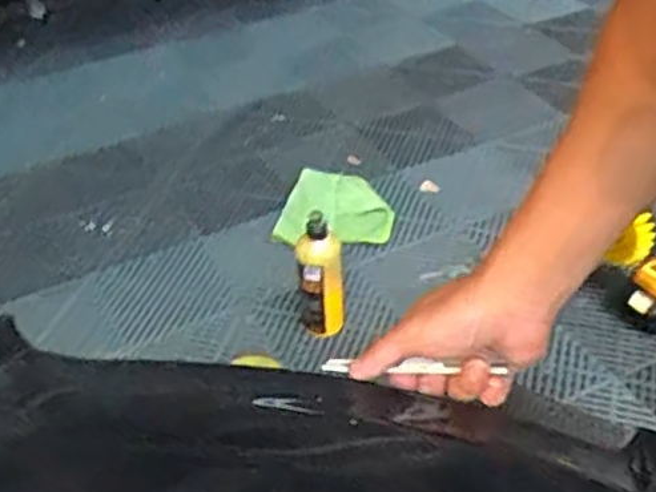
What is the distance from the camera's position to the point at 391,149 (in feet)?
5.206

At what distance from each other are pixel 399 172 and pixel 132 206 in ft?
1.613

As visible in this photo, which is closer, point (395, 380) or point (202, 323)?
point (395, 380)

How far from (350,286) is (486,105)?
2.177 feet

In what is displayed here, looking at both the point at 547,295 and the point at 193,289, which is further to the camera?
the point at 193,289

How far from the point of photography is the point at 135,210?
1.478 metres

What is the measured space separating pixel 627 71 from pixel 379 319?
0.832m

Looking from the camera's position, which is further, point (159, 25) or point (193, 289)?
point (159, 25)

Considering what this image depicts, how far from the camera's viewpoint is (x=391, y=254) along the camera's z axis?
133.6 centimetres

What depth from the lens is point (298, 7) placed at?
226.9 cm

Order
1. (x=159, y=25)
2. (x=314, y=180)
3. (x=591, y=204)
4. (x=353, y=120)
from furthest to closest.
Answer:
(x=159, y=25) → (x=353, y=120) → (x=314, y=180) → (x=591, y=204)

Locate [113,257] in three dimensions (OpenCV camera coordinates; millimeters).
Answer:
(-355, 19, 1364)

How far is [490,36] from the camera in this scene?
1.887 meters

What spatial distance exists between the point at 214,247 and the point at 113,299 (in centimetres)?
20.0

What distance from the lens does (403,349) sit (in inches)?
21.57

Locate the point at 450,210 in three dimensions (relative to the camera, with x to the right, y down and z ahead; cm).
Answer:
(21.2, -6.1, 143.6)

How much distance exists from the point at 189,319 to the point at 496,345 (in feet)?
2.693

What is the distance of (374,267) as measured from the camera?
130.7 cm

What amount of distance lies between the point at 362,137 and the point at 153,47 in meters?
0.727

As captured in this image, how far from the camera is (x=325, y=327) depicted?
1197mm

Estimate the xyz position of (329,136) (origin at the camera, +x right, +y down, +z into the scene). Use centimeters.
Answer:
(0.2, -21.2, 160.3)

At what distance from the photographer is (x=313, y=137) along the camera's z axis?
63.13 inches

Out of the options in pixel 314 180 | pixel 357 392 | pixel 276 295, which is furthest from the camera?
pixel 314 180
